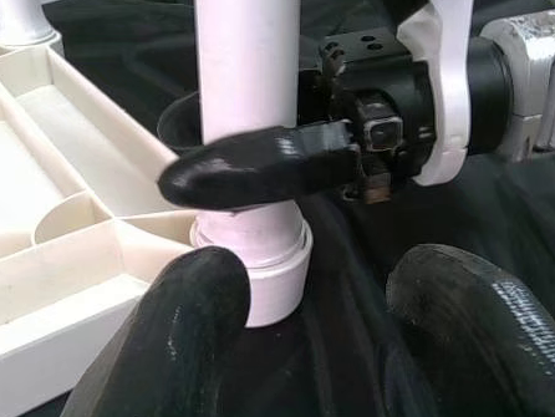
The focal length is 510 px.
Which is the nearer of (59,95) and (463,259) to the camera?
(463,259)

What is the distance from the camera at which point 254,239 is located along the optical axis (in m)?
0.191

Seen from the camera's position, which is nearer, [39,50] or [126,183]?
[126,183]

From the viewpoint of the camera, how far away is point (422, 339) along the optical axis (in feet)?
0.283

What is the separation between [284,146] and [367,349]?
8.9 cm

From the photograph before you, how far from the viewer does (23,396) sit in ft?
0.560

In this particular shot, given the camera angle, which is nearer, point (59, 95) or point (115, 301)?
point (115, 301)

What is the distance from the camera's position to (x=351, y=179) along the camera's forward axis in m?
0.183

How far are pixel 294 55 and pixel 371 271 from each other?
108 millimetres

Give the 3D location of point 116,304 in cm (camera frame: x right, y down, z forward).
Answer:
(-5.8, 3.5, 18.0)

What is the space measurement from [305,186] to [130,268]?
0.075 metres

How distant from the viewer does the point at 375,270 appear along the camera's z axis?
0.779ft

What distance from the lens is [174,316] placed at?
7.0 centimetres

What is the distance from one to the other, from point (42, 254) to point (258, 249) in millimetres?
77

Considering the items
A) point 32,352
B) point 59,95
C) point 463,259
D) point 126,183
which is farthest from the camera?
point 59,95

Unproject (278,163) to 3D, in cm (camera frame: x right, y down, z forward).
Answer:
(0.0, -1.4, 16.9)

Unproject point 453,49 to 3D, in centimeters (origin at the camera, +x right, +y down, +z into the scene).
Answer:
(6.0, -5.4, 17.7)

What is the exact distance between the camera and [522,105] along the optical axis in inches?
7.75

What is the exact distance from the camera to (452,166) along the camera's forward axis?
194mm

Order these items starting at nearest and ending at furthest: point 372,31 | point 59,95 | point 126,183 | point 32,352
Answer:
1. point 32,352
2. point 372,31
3. point 126,183
4. point 59,95

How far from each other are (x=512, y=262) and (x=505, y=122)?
0.085 m

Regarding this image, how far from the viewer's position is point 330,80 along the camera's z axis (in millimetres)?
199

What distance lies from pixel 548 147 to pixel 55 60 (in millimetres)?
302
